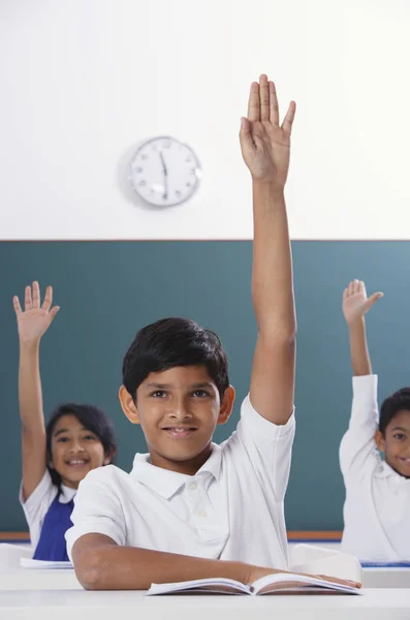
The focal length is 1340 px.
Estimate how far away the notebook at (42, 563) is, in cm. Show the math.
Endpoints: (19, 562), (72, 567)
Actual span: about 8.9 cm
Apparent span = sqrt((72 - 19)^2 + (567 - 562)^2) = 53 px
Distance from the camera = focal length * actual span / apparent span = 1340 * 8.9 / 53 = 225.0 cm
